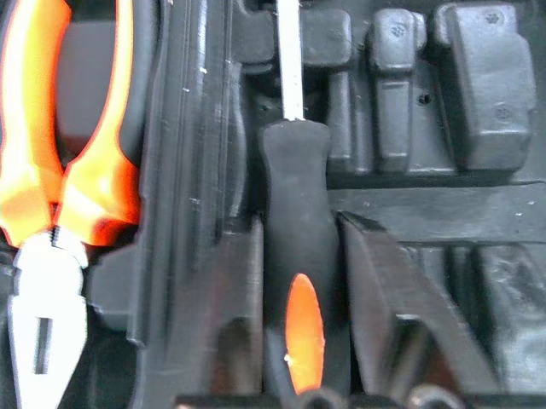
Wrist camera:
How far are the spot at (478, 168) and the black-and-orange screwdriver at (294, 281) from each other? Answer: Around 2.4 inches.
From the viewpoint of this shot, is the spot at (201, 173) under 2 inches away? Write 1 for yes and 0 for no. Answer: 0
Need to know the nearer one: the spot at (49, 115) or the black-and-orange screwdriver at (294, 281). Answer: The black-and-orange screwdriver at (294, 281).
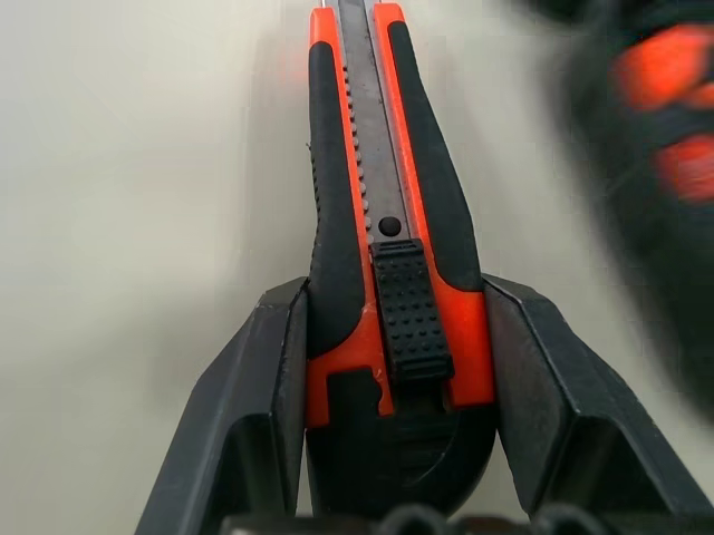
How far are the spot at (320, 278) and the orange-and-black utility knife at (385, 213) from each other? Answer: Around 0.9 inches.
From the viewpoint of this shot, is the orange-and-black utility knife at (385, 213) under 3 inches away? Write 1 for yes and 0 for no. Answer: 0
Need to know the nearer one: the spot at (292, 318) or the spot at (461, 232). Answer: The spot at (292, 318).
